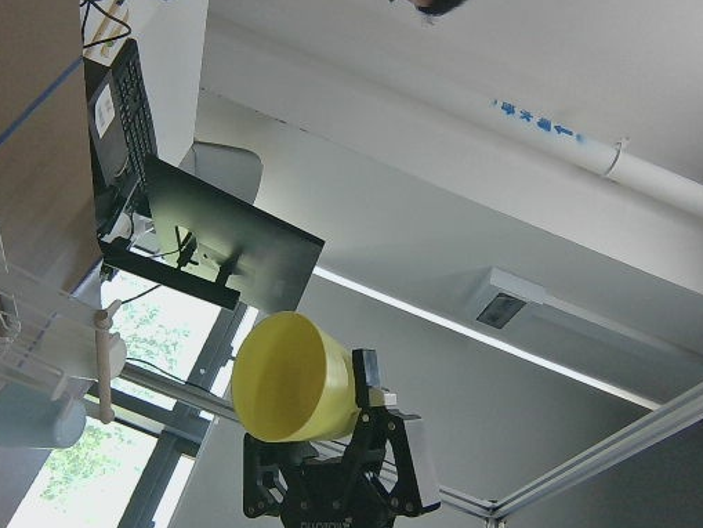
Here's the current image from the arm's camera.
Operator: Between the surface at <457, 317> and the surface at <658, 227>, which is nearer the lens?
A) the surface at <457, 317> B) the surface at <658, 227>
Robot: B)
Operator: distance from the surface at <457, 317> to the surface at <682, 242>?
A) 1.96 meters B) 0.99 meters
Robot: B)
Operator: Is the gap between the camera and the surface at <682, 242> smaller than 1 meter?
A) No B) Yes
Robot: A)
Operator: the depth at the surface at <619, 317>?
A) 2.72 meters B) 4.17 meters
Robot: A)
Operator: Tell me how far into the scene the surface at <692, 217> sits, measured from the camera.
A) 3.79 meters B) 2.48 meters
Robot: B)
